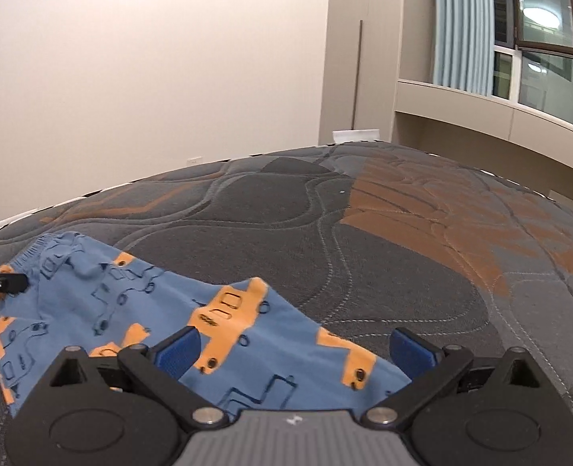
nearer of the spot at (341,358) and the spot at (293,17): the spot at (341,358)
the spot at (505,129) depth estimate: 1.1 metres
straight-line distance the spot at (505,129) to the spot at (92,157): 2.0 metres
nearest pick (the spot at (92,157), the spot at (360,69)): the spot at (92,157)
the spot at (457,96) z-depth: 1.3 metres
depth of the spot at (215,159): 1.6 metres
